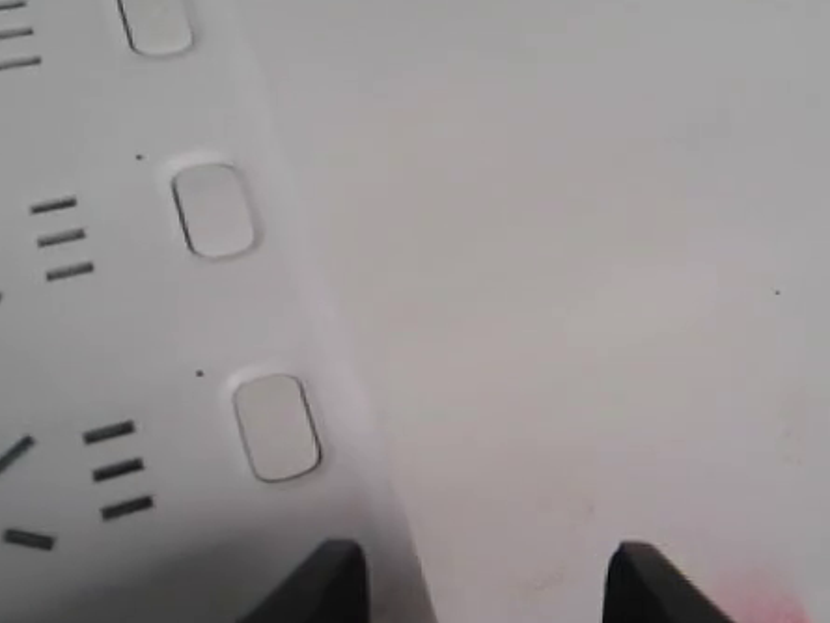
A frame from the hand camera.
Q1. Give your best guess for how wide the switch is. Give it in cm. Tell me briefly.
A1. 1.2 centimetres

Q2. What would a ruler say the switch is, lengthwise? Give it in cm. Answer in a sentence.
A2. It comes to about 1.9 centimetres.

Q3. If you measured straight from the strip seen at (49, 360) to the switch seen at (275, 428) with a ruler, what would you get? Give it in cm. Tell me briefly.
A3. 3.8 centimetres

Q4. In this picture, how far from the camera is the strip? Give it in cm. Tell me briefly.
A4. Depth: 15.1 centimetres.

